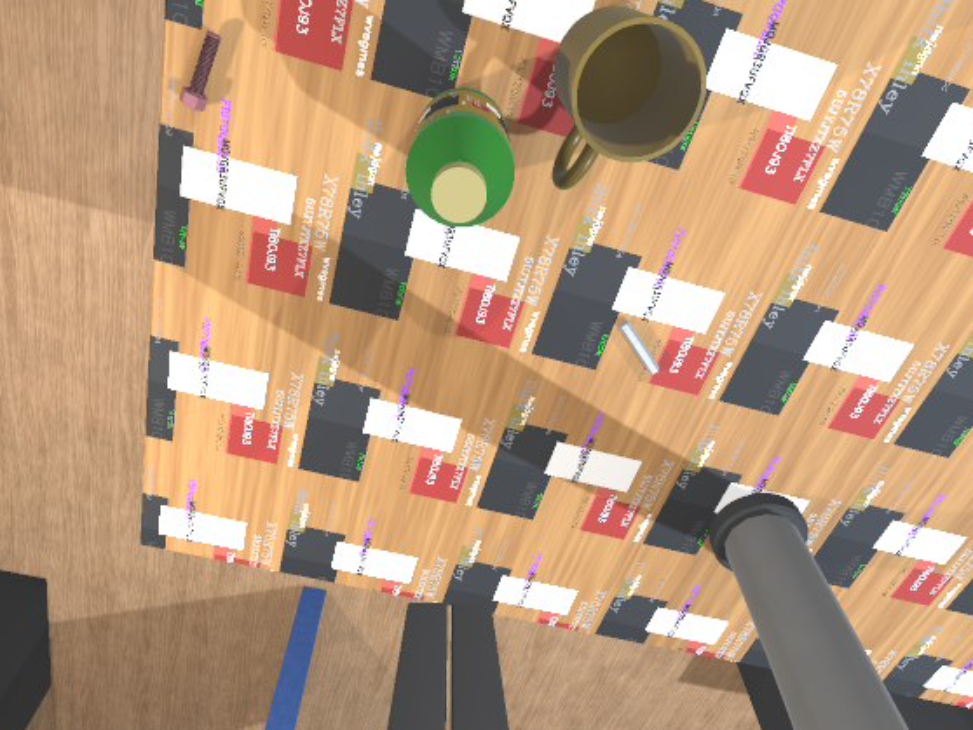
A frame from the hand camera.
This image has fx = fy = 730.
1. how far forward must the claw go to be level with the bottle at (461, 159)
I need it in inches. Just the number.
12.4
